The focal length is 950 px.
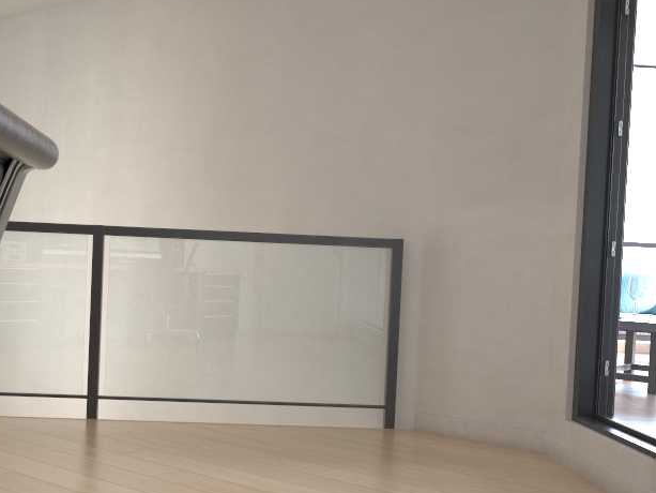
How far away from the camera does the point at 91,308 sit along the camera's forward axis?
4827 mm

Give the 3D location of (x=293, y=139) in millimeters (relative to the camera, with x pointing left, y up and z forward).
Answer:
(204, 626, 5630)

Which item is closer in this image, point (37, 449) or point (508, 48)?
point (37, 449)

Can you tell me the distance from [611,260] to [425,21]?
166 centimetres

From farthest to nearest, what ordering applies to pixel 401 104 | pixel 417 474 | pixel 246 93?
pixel 246 93
pixel 401 104
pixel 417 474

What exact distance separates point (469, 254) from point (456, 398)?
0.74m

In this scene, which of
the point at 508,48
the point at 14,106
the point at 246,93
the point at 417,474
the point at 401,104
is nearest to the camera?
the point at 417,474

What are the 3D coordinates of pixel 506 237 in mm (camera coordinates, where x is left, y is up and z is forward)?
(-879, 43, 4739)

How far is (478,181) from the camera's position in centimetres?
485

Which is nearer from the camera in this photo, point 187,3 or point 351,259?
point 351,259

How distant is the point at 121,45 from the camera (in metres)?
6.66

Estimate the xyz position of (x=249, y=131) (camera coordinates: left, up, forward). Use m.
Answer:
(0.48, 0.71, 5.86)

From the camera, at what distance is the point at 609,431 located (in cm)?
394

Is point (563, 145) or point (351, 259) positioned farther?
point (351, 259)

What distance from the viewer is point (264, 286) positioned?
4953 millimetres

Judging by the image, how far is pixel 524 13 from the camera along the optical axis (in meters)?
4.74

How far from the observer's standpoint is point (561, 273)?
4.48 metres

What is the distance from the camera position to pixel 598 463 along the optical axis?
390 centimetres

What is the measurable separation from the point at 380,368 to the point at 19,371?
188 cm

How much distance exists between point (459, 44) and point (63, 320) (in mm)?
2482

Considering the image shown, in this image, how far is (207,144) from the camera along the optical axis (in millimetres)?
6084

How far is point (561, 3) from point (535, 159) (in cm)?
74

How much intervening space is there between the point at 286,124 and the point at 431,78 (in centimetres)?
102
